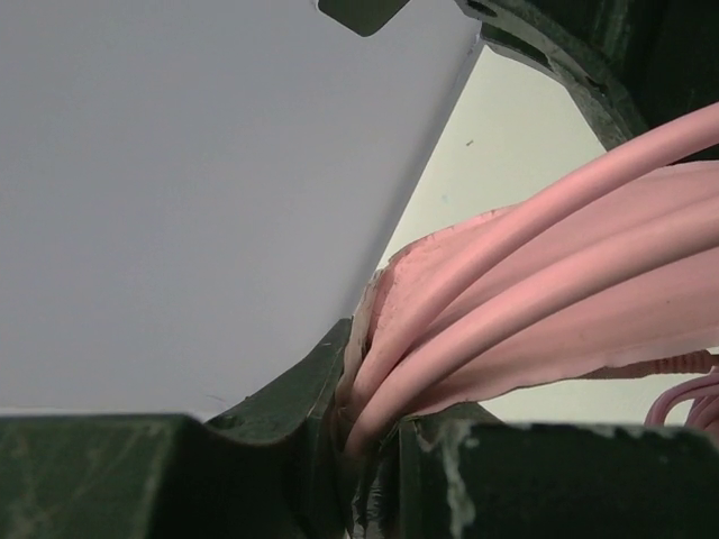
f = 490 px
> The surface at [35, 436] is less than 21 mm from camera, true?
No
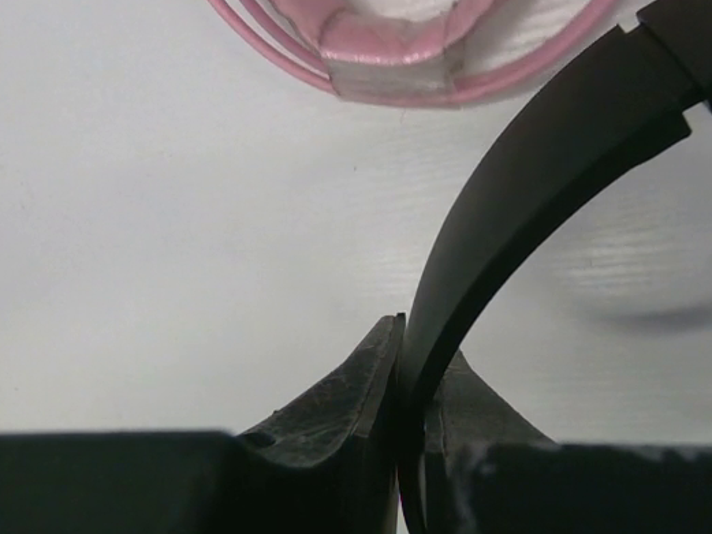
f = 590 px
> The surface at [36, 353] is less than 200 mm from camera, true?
No
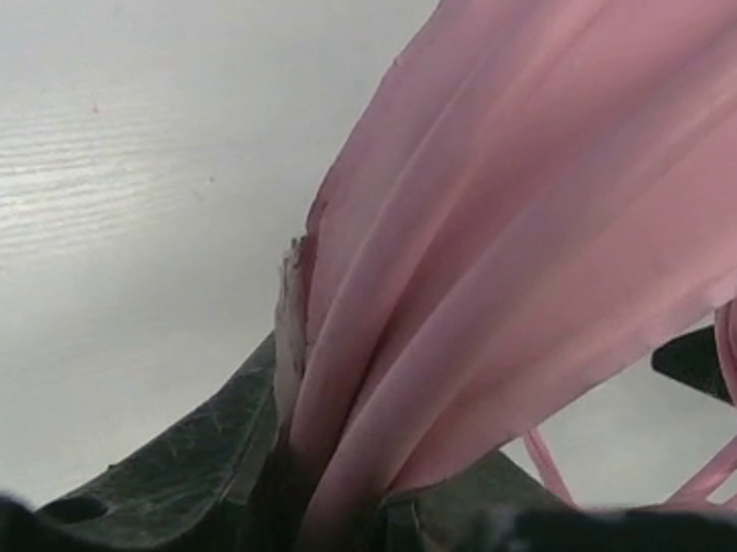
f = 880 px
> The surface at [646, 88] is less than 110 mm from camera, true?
Yes
